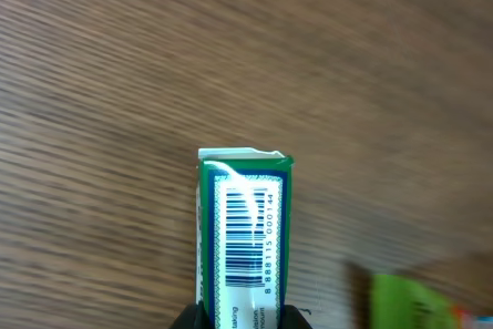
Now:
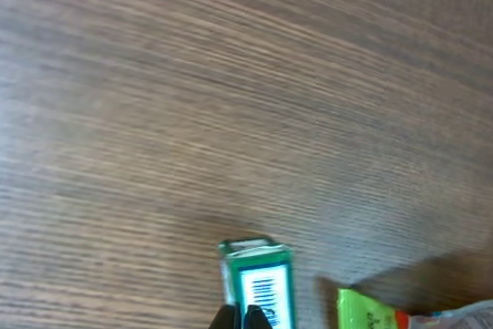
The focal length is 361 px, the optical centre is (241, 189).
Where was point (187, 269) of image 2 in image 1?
[187, 233]
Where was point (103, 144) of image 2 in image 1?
[96, 61]
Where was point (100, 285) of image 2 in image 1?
[70, 240]
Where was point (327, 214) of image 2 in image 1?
[359, 184]
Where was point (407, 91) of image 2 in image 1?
[448, 58]
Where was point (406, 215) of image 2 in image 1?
[446, 198]
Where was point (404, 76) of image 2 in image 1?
[446, 42]
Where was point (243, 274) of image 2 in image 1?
moved
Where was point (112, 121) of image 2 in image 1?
[110, 35]
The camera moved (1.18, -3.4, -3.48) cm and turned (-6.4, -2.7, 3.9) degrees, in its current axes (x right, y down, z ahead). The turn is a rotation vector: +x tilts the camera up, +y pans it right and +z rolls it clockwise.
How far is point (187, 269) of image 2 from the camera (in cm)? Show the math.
In image 1: (187, 233)
Lens distortion: small
Corrected for the turn = (187, 233) rotated by (6.4, 2.7, -3.9) degrees = (206, 195)
Disparity in y = 195 - 269 = -74 px
Pixels from centre = 195 - 189 = 6 px
Depth = (focal length × move down - pixels from centre × move ahead) / disparity = (361 × (-3.4) - 6 × (-3.48)) / (-74) = (-1227.4 - (-20.88)) / (-74) = -1206.52 / (-74) = 16.3 cm
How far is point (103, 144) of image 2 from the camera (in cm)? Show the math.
In image 1: (96, 61)
Lens distortion: small
Corrected for the turn = (96, 61) rotated by (6.4, 2.7, -3.9) degrees = (99, 27)
Disparity in y = 27 - 144 = -117 px
Pixels from centre = 27 - 189 = -162 px
Depth = (focal length × move down - pixels from centre × move ahead) / disparity = (361 × (-3.4) - (-162) × (-3.48)) / (-117) = (-1227.4 - 563.76) / (-117) = -1791.16 / (-117) = 15.3 cm
